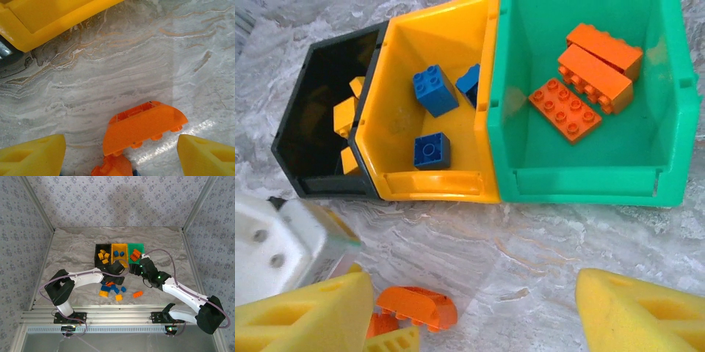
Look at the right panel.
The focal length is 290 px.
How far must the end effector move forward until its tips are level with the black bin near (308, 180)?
Around 0.210 m forward.
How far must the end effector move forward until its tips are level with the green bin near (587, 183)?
Around 0.107 m forward.
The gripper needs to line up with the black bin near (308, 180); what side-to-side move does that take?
Around 0.177 m to the left.
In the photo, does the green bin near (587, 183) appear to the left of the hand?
No.
